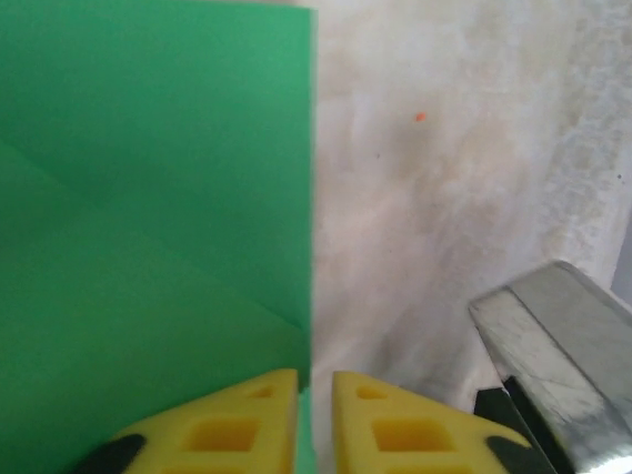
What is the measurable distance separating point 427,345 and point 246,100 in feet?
0.362

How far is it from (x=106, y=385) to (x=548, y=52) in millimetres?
176

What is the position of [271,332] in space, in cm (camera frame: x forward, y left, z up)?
(8.6, 0.9, -1.9)

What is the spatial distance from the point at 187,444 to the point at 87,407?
1.6cm

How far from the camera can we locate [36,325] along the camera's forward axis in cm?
5.3

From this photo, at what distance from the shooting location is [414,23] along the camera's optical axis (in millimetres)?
96

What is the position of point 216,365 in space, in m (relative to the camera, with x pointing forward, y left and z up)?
(0.077, 0.018, -0.023)

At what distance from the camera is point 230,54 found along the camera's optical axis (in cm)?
6.3

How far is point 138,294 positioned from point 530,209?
178 millimetres

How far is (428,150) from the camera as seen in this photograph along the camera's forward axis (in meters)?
0.115

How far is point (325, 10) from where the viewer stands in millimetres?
76

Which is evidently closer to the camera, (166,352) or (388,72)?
(166,352)

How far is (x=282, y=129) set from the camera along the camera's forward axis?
0.075m

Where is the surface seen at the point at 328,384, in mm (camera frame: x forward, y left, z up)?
(109, -3, -37)

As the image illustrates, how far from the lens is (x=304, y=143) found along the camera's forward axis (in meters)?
0.079

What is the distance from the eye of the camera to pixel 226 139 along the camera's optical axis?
0.067 meters

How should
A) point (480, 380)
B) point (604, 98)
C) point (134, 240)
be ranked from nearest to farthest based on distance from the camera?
1. point (134, 240)
2. point (480, 380)
3. point (604, 98)

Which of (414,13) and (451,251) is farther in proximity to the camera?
(451,251)

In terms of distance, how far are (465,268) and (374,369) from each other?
0.055m

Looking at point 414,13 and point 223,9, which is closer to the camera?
point 223,9

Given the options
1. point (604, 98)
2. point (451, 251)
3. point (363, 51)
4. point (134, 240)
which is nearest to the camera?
point (134, 240)

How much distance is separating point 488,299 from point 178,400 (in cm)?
6.2

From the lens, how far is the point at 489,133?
0.140 metres
